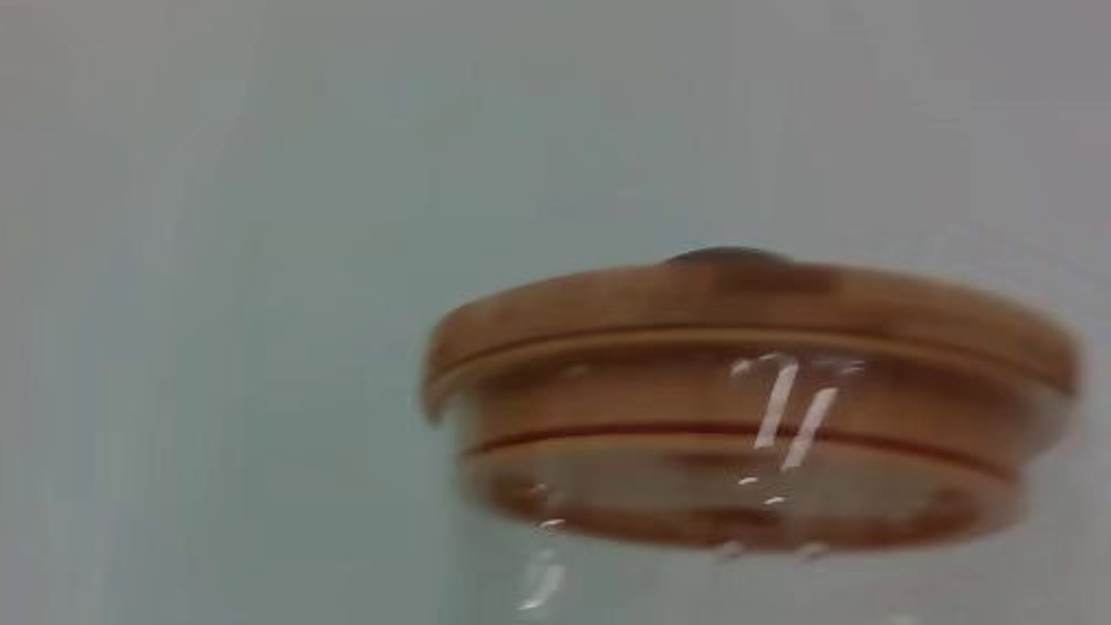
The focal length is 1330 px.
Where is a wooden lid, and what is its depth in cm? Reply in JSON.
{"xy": [650, 399], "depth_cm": 28.4}
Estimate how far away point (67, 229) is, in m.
0.451
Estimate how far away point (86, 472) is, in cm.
43.9
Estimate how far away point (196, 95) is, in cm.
46.9
